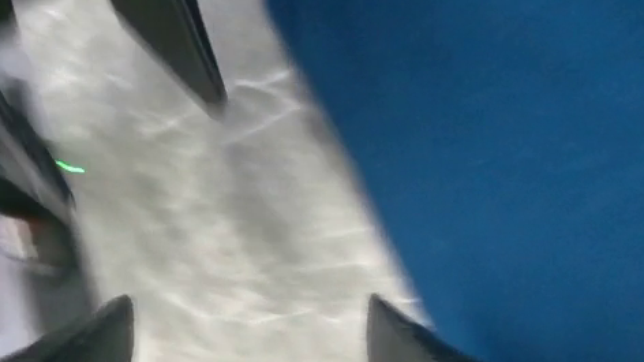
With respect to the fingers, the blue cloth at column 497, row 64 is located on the right.
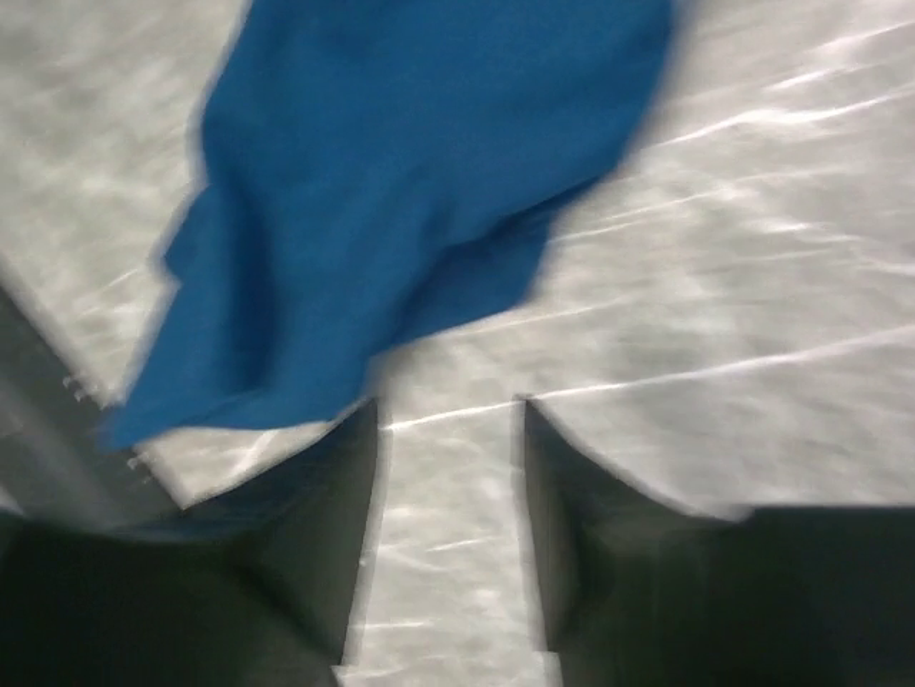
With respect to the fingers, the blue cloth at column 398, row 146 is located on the left.
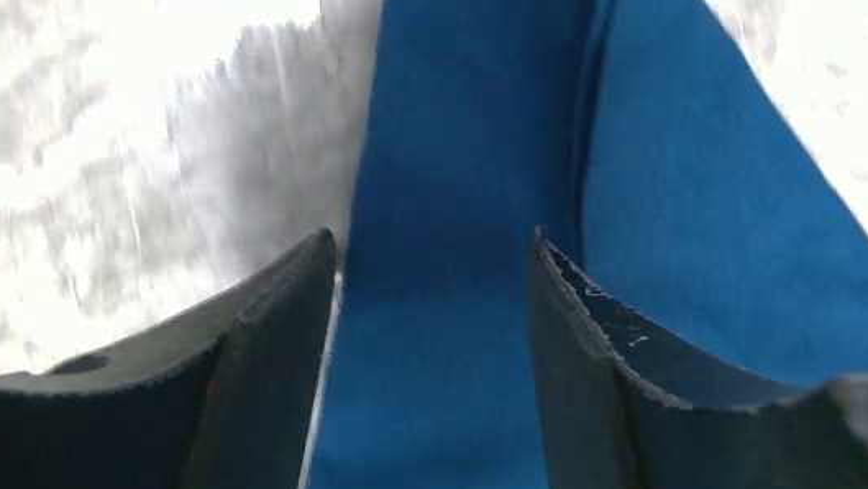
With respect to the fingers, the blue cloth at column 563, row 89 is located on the right.
